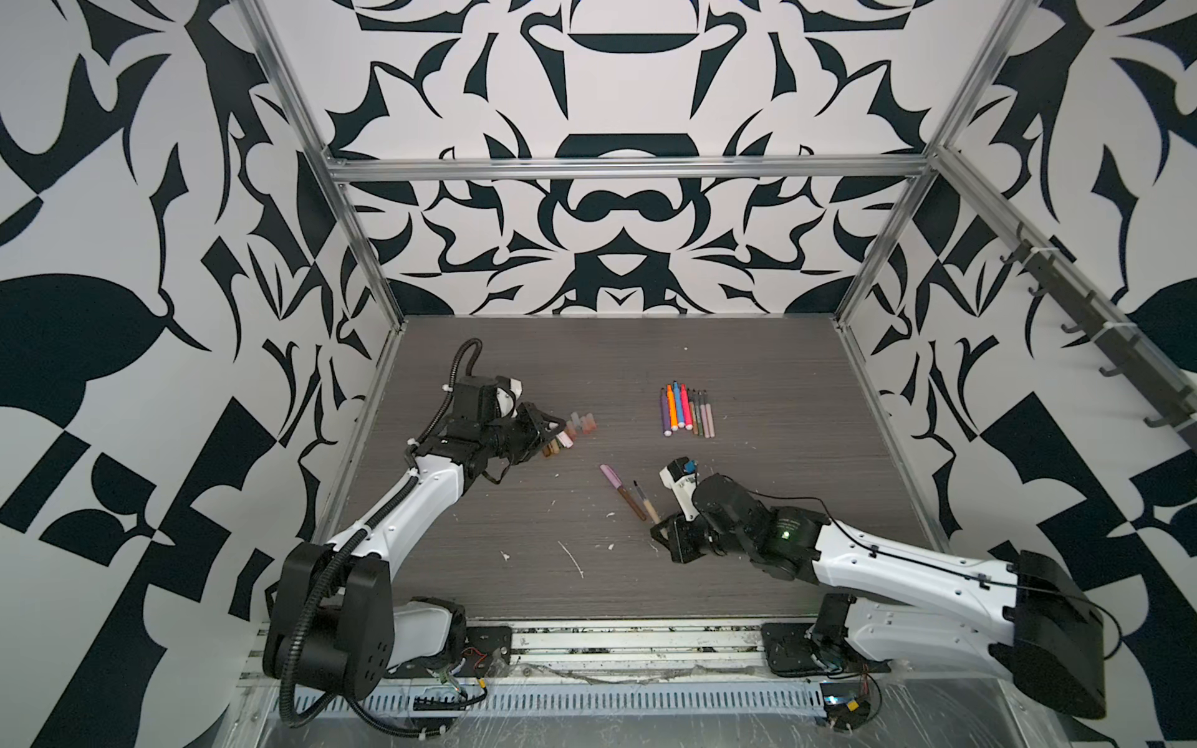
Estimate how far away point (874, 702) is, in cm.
70.8
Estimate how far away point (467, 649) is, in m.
0.74
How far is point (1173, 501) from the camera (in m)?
0.55
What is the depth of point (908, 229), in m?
1.03
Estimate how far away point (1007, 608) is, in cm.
43.3
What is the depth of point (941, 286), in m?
0.93
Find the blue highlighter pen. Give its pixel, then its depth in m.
(679, 421), 1.021 m
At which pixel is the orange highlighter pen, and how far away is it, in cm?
(673, 419), 102.2 cm
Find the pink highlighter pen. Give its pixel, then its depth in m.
(687, 421), 1.019 m
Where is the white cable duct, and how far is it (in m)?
(492, 697), 0.715 m
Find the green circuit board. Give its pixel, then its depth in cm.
(846, 702), 71.9 cm
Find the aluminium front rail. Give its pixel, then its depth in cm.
(538, 651), 76.4 cm
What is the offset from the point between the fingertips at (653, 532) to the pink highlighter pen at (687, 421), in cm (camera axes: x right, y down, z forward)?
10.0, -15.8, 23.1
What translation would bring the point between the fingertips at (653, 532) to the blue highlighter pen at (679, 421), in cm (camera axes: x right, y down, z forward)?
8.4, -15.6, 23.3
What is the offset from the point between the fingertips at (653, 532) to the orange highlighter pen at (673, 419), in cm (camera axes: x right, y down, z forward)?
6.9, -16.1, 23.4
